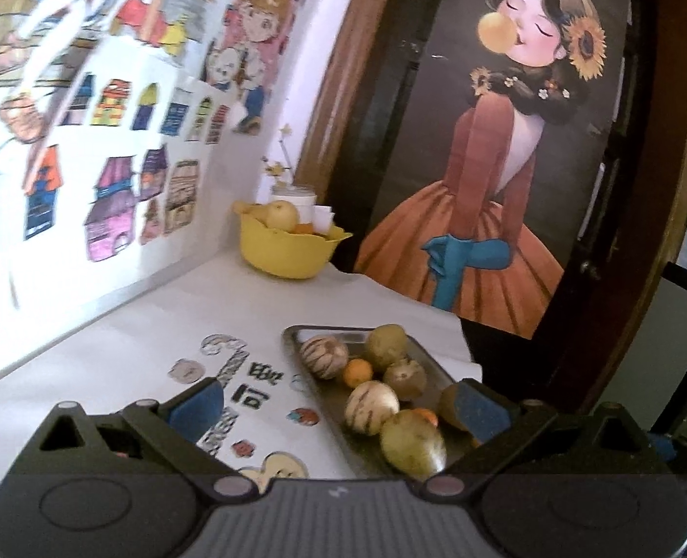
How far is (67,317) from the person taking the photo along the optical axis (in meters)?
0.295

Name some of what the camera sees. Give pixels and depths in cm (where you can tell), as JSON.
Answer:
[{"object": "steel tray", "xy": [304, 333]}, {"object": "yellow bowl", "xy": [287, 253], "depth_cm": 59.6}]

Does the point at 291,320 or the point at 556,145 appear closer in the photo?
the point at 291,320

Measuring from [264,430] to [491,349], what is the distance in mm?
912

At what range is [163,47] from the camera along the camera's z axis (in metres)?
0.292

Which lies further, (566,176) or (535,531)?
(566,176)

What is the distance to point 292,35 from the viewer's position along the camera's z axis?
22.73 inches

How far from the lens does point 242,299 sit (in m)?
0.522

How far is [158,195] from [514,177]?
860 mm

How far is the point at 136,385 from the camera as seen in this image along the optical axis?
286 millimetres

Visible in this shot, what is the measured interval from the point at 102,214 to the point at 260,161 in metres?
0.427

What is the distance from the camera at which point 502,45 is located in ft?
2.544

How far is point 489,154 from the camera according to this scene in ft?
2.863

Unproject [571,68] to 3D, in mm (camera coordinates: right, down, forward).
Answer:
(657, -617, 760)

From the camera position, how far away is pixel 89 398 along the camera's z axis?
9.60 inches

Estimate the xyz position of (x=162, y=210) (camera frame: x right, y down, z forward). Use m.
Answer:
(-0.230, -0.089, 0.415)

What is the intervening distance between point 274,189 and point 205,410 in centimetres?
54.6

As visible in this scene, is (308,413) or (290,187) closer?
(308,413)
